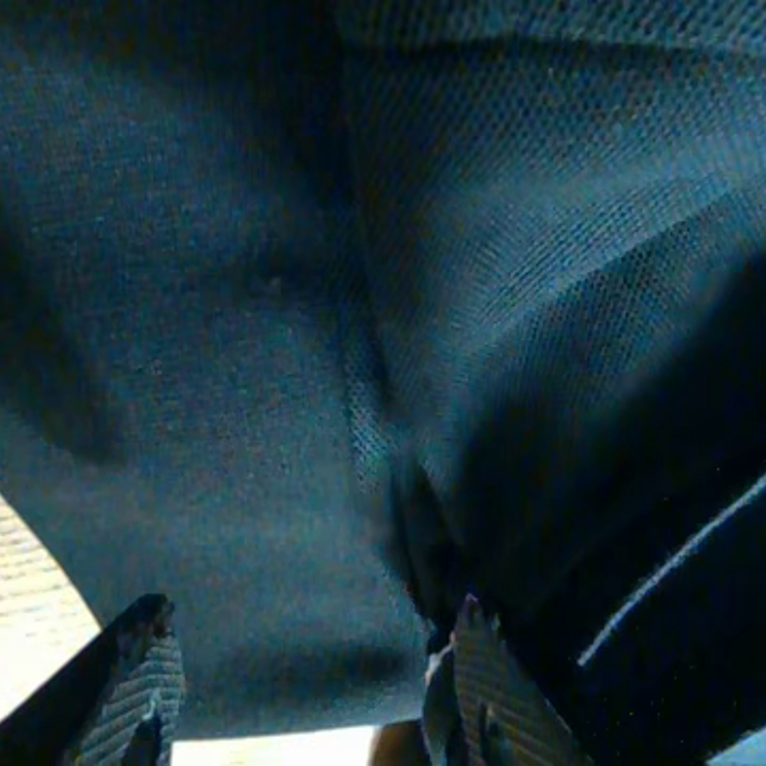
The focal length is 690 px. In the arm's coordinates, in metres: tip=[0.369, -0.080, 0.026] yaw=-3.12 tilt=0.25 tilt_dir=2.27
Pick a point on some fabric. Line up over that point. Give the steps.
Fabric: at (415, 298)
Going straight down, the gripper lands at: (287, 471)
Error right in the picture ≈ 0.019 m
Error up in the picture ≈ 0.035 m
Picture right, in the arm's axes = (cos(yaw), sin(yaw)) = (cos(-3.12), sin(-3.12)) = (-1.000, -0.022)
Picture up, in the arm's axes = (-sin(yaw), cos(yaw)) = (0.022, -1.000)
Move = error right · picture right + error up · picture up = 0.019 · (-1.000, -0.022) + 0.035 · (0.022, -1.000) = (-0.018, -0.035) m
Goal = tip + move = (0.369, -0.080) + (-0.018, -0.035) = (0.351, -0.115) m
Distance to move = √((-0.018)² + (-0.035)²) = 0.039 m
Lined up before moving (within 0.02 m)? 0.039 ≥ 0.02, so no
